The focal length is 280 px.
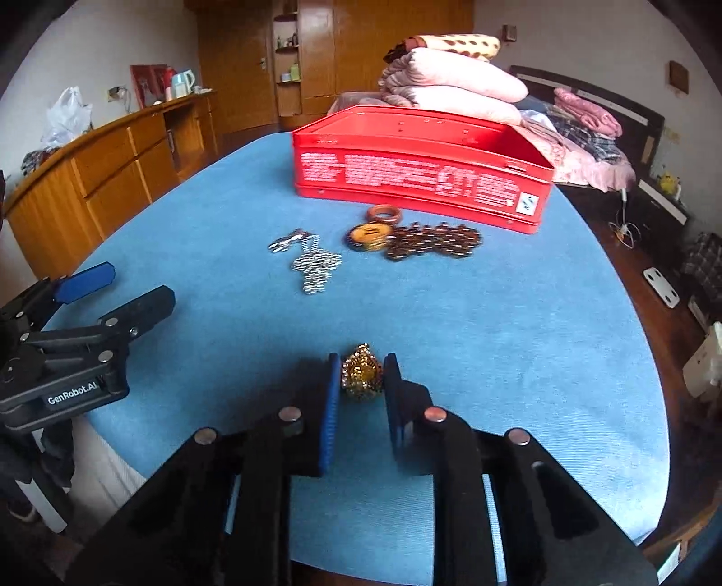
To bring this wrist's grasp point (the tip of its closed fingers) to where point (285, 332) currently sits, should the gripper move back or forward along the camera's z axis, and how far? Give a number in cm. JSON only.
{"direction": "forward", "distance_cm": 2.0}

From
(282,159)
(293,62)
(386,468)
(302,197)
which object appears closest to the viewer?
(386,468)

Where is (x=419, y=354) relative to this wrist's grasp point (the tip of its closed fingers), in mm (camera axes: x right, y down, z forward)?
(28, -7, 9)

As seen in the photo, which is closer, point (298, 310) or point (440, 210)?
point (298, 310)

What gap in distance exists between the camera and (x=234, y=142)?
2607mm

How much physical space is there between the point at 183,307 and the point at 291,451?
146 mm

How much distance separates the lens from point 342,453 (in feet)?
0.341

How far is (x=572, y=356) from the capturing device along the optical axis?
5.15 inches

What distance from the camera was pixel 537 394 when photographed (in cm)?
11.7

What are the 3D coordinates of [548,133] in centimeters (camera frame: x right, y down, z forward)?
(95.8, -83.7, 100.4)

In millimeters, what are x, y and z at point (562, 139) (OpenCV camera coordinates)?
(1014, -793, 965)

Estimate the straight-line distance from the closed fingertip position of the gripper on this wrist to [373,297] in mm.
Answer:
52

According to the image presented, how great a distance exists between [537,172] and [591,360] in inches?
6.00

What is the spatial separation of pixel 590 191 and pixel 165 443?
75.27 inches

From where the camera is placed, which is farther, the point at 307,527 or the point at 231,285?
the point at 231,285

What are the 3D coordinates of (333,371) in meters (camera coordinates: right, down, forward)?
(-0.011, 0.028, 0.100)

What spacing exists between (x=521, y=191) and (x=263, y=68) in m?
3.975

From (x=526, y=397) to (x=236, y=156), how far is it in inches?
20.22

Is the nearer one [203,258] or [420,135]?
[203,258]

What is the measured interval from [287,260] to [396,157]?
4.91 inches

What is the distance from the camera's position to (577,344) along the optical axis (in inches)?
5.37

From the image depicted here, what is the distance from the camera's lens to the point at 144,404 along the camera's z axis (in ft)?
0.363

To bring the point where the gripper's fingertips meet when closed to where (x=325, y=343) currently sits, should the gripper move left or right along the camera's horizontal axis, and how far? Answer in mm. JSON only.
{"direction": "left", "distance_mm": 20}

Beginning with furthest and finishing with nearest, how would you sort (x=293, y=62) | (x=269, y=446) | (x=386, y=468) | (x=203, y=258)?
(x=293, y=62), (x=203, y=258), (x=386, y=468), (x=269, y=446)

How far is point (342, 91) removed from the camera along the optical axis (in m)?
2.666

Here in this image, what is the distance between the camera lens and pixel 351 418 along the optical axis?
0.116m

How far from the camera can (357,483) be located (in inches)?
3.71
